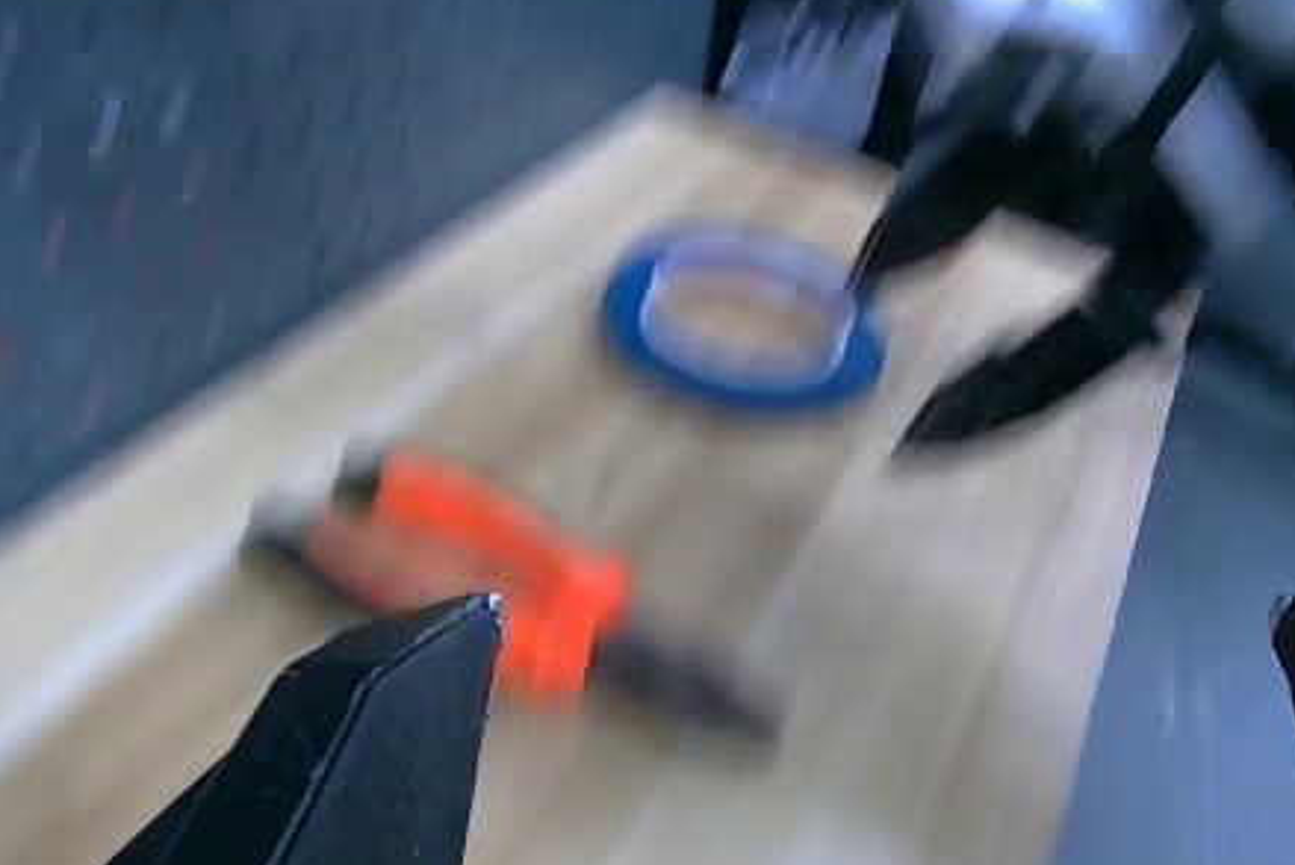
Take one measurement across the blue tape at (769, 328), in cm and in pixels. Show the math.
True size ≈ 10.9 cm
Opposite edges: (614, 276), (879, 365)
Size in the image = √((879 - 614)² + (365 - 276)²) = 280 px
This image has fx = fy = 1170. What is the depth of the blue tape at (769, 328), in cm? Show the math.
Distance from the camera = focal length × true size / size in the image = 1170 × 10.9 / 280 = 45.5 cm
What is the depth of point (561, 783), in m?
0.293
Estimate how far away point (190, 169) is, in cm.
34.4
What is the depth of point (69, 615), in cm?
30.3
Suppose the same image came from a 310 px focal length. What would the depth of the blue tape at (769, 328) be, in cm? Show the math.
Distance from the camera = focal length × true size / size in the image = 310 × 10.9 / 280 = 12.1 cm
